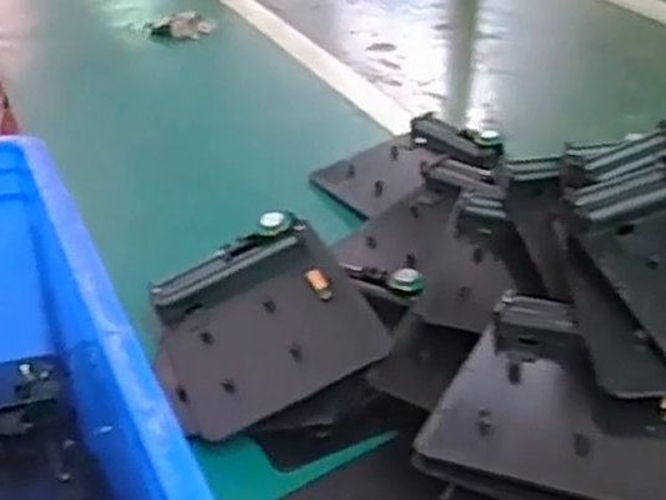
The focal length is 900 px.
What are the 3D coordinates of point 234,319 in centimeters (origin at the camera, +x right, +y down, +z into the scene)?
(-5.8, 4.1, 52.8)

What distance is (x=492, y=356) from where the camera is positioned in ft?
1.432

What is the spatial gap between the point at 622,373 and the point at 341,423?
15.6cm

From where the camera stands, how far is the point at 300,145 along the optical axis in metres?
1.457

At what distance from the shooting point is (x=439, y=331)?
0.499 metres

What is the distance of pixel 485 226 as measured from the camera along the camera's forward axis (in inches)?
22.07

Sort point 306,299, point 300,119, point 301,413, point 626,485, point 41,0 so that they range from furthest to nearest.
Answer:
point 41,0, point 300,119, point 306,299, point 301,413, point 626,485

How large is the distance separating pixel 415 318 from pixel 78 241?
0.212 meters

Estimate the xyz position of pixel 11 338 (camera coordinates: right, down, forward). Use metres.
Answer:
(-0.273, 0.075, 0.753)

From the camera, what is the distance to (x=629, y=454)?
1.195ft

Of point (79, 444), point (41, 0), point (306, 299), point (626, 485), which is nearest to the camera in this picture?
point (626, 485)

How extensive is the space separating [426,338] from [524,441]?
0.127 meters

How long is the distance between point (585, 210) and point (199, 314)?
9.11 inches

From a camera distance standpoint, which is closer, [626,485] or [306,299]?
[626,485]

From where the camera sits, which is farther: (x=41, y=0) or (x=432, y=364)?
(x=41, y=0)

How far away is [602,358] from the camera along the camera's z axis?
1.301 ft

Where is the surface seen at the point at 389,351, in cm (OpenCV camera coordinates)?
(3.0, 5.4, 48.0)

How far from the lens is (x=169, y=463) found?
387mm

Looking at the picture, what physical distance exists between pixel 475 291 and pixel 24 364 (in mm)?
438

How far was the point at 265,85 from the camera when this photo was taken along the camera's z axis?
151.0cm

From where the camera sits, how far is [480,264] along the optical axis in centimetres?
53.2

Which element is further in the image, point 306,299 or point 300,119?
point 300,119

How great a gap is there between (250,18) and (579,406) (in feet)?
2.630
